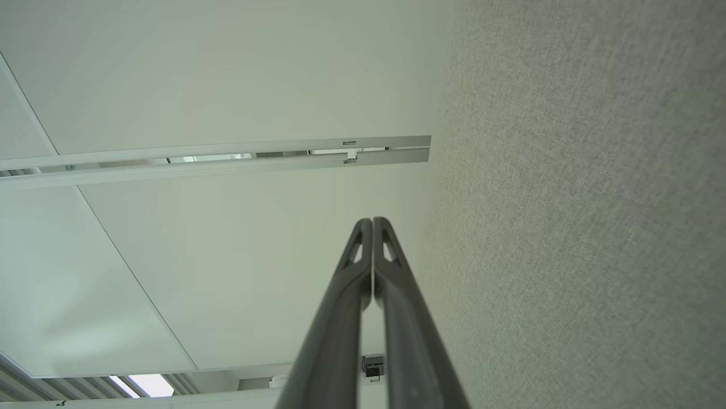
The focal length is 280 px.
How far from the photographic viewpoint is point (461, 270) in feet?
1.01

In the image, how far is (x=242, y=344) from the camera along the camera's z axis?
1.22 metres

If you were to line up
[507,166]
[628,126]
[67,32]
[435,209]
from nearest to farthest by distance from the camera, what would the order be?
[628,126] → [507,166] → [435,209] → [67,32]

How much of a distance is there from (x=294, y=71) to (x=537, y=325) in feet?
2.23

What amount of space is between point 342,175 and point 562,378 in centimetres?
69.9

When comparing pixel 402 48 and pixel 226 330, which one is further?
pixel 226 330

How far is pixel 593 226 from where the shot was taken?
0.14 metres

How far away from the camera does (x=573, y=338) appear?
162 millimetres

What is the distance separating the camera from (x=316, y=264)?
1.00 m

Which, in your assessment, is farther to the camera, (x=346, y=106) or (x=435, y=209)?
(x=346, y=106)

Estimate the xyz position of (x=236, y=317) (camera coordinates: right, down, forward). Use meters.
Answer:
(-0.517, 0.463, 1.118)

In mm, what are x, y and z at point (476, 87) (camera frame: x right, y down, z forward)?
(104, -108, 261)

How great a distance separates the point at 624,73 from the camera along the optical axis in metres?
0.12

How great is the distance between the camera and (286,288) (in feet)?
3.45

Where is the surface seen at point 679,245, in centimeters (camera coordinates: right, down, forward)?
(12.5, 1.7, 10.6)

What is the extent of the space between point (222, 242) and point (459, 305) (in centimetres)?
82.7

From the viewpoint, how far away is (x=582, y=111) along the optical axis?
146mm

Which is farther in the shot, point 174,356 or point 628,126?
point 174,356

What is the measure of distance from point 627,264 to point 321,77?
676mm

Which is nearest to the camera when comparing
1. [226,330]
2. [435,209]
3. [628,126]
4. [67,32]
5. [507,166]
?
[628,126]

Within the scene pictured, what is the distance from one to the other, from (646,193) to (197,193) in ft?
3.03

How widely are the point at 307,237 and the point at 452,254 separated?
66.8cm

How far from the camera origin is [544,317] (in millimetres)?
185
